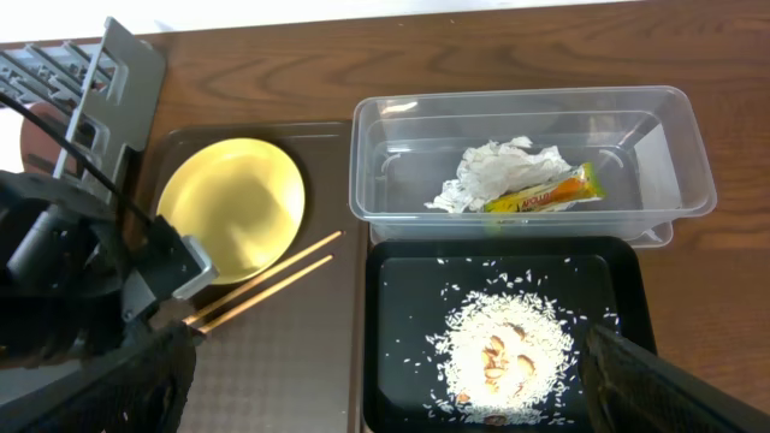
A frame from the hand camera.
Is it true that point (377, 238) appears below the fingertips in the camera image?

no

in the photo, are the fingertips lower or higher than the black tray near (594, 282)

lower

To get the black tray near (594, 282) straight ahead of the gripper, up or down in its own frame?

down

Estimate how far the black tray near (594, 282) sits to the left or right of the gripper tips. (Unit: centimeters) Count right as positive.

22.3

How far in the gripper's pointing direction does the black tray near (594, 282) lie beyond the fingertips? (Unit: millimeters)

273

